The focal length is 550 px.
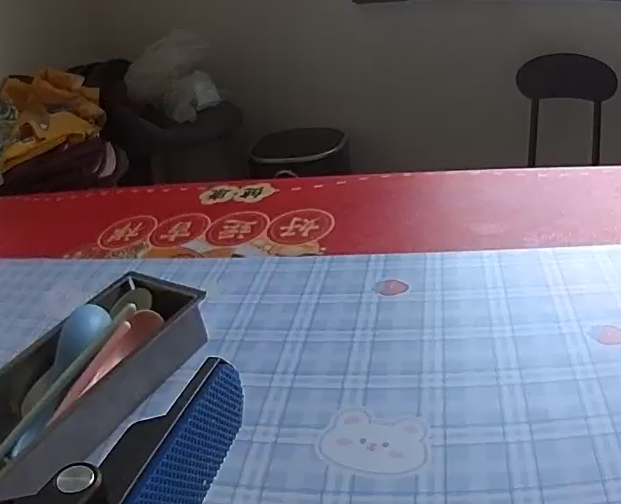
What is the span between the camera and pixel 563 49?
1.178 metres

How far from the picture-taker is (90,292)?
519 millimetres

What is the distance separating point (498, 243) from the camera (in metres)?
0.494

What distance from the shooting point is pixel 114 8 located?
1366 millimetres

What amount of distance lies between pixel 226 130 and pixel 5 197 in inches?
22.44

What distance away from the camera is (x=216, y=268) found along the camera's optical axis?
0.531 metres

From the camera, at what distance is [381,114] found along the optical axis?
1.352m

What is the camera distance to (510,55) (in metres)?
1.216

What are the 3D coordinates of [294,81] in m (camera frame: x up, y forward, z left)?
(0.431, 1.361, 0.050)

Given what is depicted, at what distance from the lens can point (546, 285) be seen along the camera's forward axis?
1.375 ft

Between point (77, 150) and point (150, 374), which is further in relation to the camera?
point (77, 150)

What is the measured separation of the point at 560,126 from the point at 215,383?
1.333m

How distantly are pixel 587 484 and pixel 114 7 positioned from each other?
60.86 inches

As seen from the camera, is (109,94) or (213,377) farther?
(109,94)

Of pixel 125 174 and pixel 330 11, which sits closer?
pixel 125 174

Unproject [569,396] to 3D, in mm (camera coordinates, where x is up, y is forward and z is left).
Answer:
(-94, 310, -159)

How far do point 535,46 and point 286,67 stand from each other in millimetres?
630

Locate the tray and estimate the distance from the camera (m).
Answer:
(125, 380), 0.352 m
